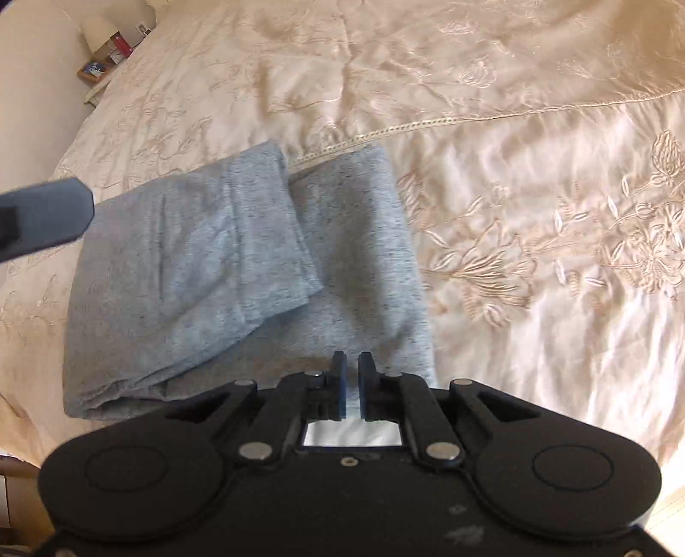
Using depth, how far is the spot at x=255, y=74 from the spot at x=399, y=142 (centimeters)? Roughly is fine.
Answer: 27 cm.
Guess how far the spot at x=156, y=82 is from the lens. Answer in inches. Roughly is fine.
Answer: 20 in.
